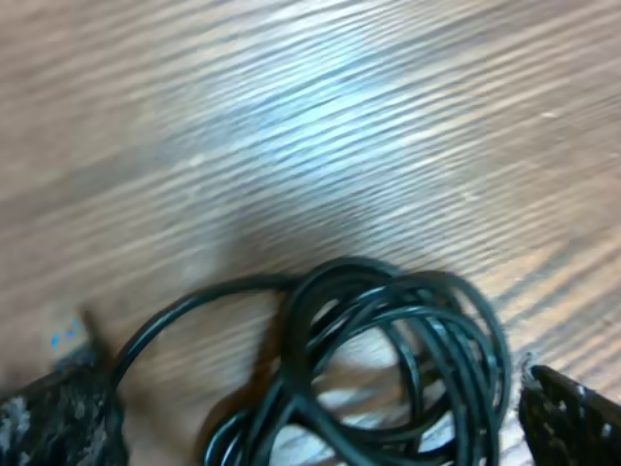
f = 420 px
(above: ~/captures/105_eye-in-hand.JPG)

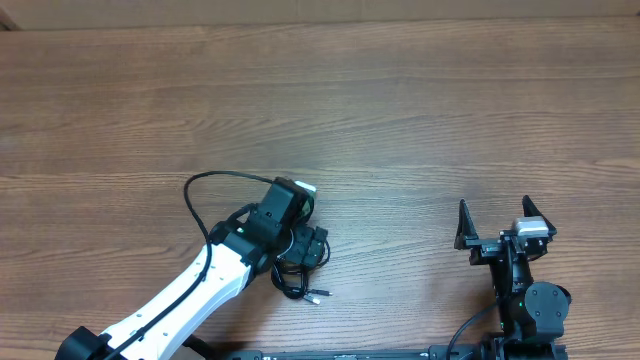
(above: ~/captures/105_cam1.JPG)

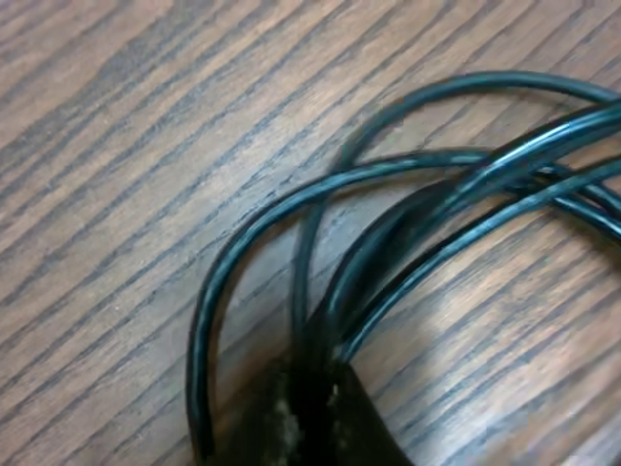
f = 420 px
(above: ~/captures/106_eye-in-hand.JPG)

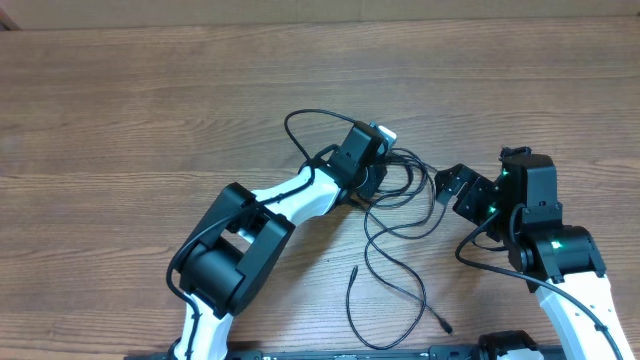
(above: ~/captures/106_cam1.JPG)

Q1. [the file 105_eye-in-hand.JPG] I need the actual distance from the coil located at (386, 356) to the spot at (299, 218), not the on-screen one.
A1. 59 millimetres.

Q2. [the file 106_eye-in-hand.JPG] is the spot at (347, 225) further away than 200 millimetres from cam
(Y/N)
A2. N.

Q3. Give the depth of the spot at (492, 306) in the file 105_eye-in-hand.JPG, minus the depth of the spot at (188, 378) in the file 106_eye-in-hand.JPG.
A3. 53 millimetres.

